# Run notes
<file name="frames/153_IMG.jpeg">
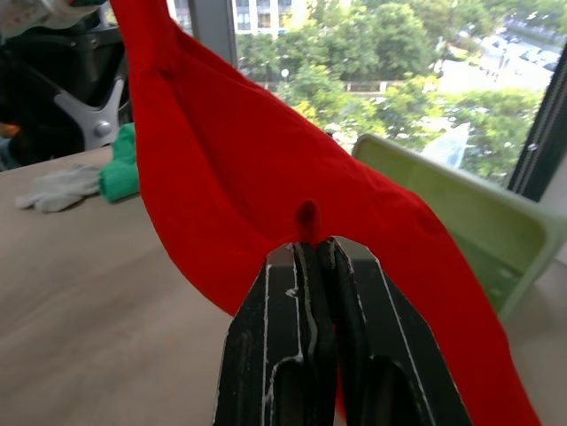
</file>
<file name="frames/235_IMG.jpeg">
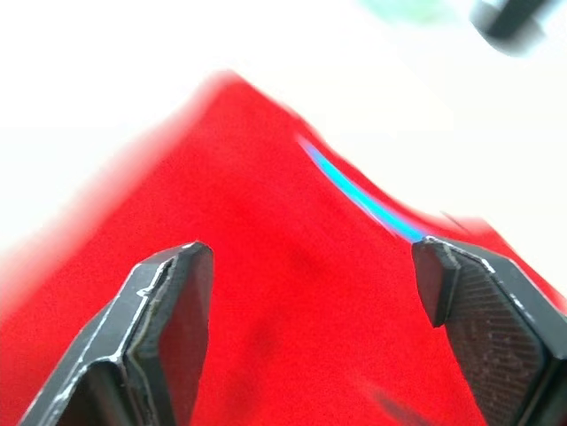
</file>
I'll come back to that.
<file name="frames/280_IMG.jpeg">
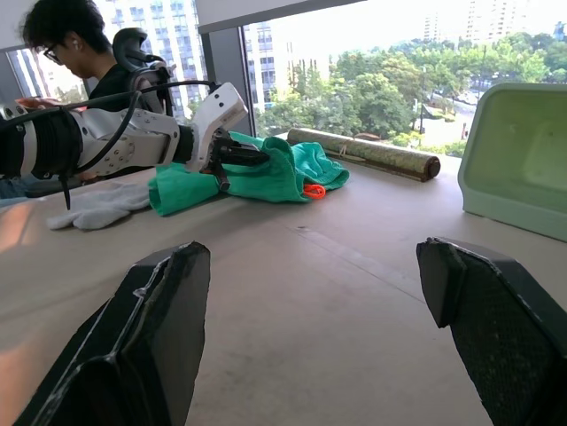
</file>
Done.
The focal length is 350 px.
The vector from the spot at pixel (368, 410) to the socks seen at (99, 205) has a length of 49.9 centimeters.
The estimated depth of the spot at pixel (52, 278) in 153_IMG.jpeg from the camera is 44.2 centimeters.
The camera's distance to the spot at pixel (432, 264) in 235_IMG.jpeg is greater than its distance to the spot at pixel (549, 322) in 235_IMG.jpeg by 2.5 centimeters.
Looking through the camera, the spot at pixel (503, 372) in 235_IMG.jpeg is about 6.4 centimeters away.
